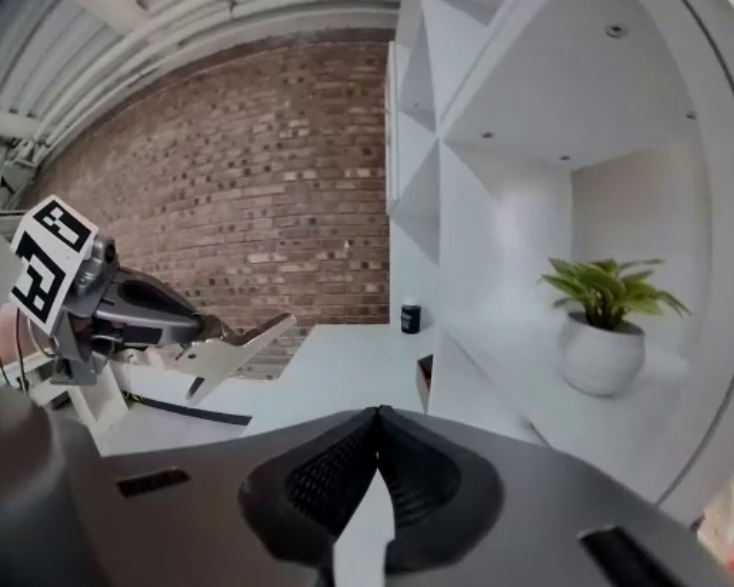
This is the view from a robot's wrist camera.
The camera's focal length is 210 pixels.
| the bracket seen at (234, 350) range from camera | 20.7 centimeters. |
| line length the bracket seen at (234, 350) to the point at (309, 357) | 50.3 centimeters. |
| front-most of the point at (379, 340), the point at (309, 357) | The point at (309, 357). |
